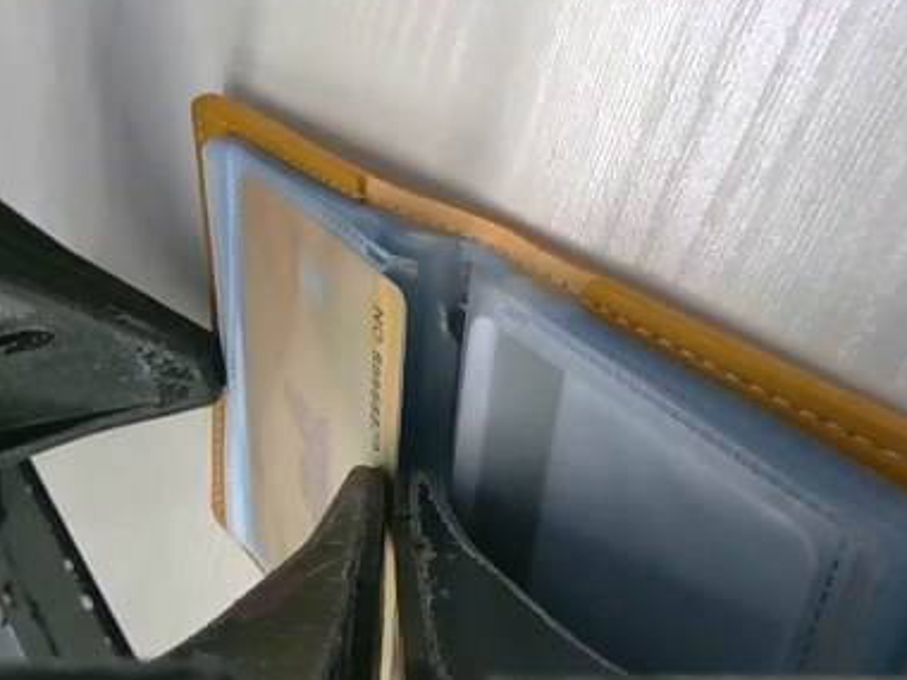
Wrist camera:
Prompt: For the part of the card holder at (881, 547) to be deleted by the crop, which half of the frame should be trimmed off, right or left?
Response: right

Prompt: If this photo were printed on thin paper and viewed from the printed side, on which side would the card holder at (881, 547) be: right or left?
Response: right

